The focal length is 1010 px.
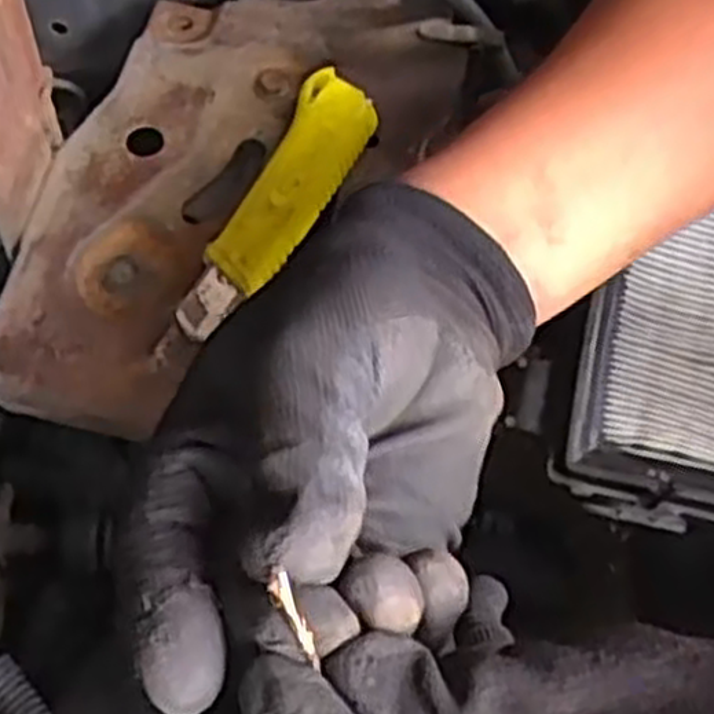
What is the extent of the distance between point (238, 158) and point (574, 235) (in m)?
0.20

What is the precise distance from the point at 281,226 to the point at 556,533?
0.26m

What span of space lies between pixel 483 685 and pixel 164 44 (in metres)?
0.37

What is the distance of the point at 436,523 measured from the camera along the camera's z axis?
0.28 m

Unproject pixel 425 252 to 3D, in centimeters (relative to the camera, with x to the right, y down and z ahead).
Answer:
(1.9, -3.1, 29.3)

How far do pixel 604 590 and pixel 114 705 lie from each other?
30.2 centimetres

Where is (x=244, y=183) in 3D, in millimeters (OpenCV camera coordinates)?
(-52, -80, 451)

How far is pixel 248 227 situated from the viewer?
41.4 centimetres

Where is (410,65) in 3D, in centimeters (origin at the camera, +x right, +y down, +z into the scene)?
(2.6, -14.5, 48.7)

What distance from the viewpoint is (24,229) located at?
42.7 centimetres

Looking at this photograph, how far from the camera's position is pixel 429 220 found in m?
0.30

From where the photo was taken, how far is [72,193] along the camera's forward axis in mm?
438

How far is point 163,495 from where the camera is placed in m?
0.25

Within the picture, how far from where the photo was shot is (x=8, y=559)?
1.538ft

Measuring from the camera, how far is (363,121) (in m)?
0.45

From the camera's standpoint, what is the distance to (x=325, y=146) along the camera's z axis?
43.8 centimetres
